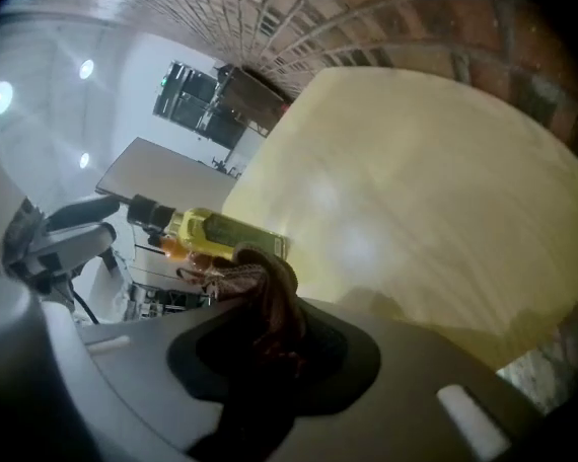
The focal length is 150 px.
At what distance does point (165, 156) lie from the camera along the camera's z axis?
1.420 m

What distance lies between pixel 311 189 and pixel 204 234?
0.161 metres

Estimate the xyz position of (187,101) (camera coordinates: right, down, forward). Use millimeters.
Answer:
(-3045, -3919, 3154)

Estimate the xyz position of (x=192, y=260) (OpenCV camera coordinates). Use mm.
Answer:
(-118, 38, 166)

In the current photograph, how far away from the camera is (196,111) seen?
349.5 cm

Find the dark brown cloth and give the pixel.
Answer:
[269, 294]

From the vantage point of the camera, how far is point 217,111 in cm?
371.0

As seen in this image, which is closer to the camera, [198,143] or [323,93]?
[323,93]

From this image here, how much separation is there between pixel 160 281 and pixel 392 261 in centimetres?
374.5

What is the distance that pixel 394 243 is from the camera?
12.3 cm

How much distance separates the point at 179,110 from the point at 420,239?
598.3cm

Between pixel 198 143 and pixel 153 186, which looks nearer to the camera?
pixel 153 186

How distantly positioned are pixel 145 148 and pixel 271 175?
2.086 m

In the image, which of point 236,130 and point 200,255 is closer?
point 200,255

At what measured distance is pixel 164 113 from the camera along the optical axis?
312.3 centimetres

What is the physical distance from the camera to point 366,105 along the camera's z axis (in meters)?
0.176

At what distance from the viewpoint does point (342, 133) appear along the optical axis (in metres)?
0.203

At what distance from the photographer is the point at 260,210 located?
0.331 metres
